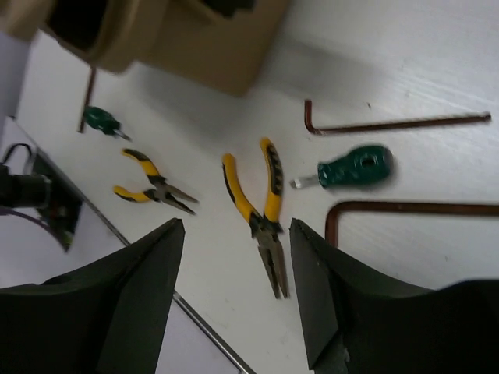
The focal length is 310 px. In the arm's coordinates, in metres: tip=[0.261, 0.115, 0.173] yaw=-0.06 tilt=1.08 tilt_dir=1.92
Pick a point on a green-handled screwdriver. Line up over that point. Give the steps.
Green-handled screwdriver: pixel (366, 165)
Spot straight below the gripper: (345, 218)
Offset right in the picture ≈ 0.026 m
Offset up in the picture ≈ 0.043 m
Picture right, in the arm's axes = (cos(yaw), sin(yaw)) = (cos(-0.06), sin(-0.06)) = (0.998, -0.060)
Picture up, in the arm's axes = (-sin(yaw), cos(yaw)) = (0.060, 0.998)
Move = offset right × picture right + offset up × picture up = 0.026 × (0.998, -0.060) + 0.043 × (0.060, 0.998) = (0.029, 0.041) m
Goal = tip + move = (0.261, 0.115) + (0.029, 0.041) = (0.290, 0.156) m
Length of the move = √(0.029² + 0.041²) = 0.050 m
Lined up before moving (within 0.02 m)? 0.050 ≥ 0.02, so no
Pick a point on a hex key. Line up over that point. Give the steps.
Hex key: pixel (468, 118)
Spot straight below the gripper: (345, 218)
Offset right in the picture ≈ 0.094 m
Offset up in the picture ≈ 0.076 m
Picture right, in the arm's axes = (cos(yaw), sin(yaw)) = (cos(-0.06), sin(-0.06)) = (0.998, -0.060)
Picture up, in the arm's axes = (-sin(yaw), cos(yaw)) = (0.060, 0.998)
Move = offset right × picture right + offset up × picture up = 0.094 × (0.998, -0.060) + 0.076 × (0.060, 0.998) = (0.098, 0.070) m
Goal = tip + move = (0.261, 0.115) + (0.098, 0.070) = (0.359, 0.185) m
Length of the move = √(0.098² + 0.070²) = 0.120 m
Lined up before moving (within 0.02 m)? 0.120 ≥ 0.02, so no
